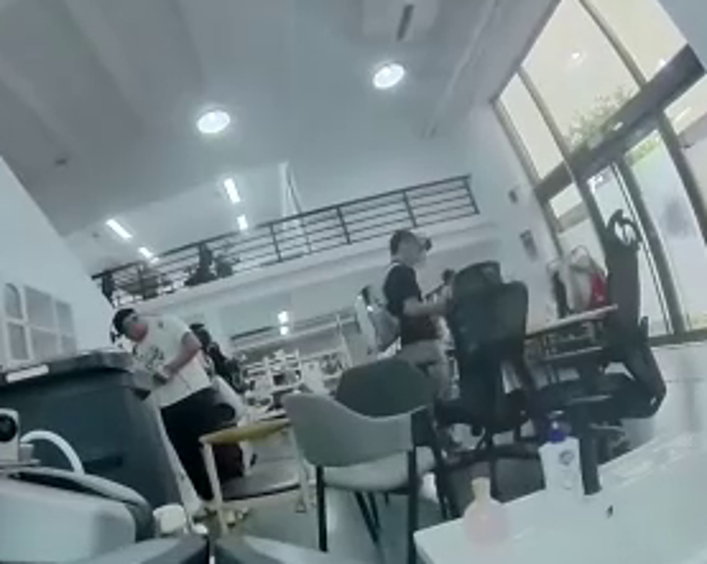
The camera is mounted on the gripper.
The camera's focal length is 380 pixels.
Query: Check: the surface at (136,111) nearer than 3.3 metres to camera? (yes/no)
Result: no
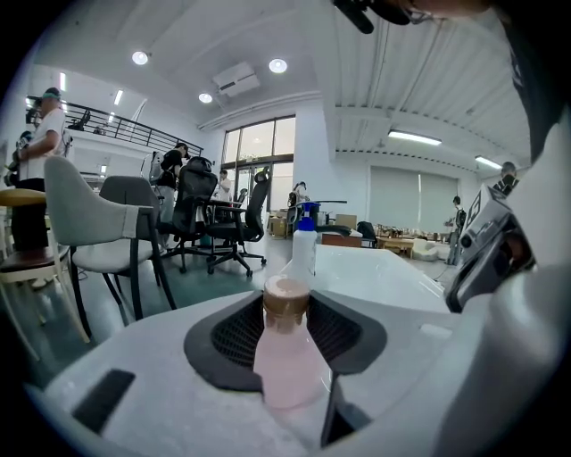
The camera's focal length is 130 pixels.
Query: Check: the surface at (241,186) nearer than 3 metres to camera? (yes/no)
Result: no
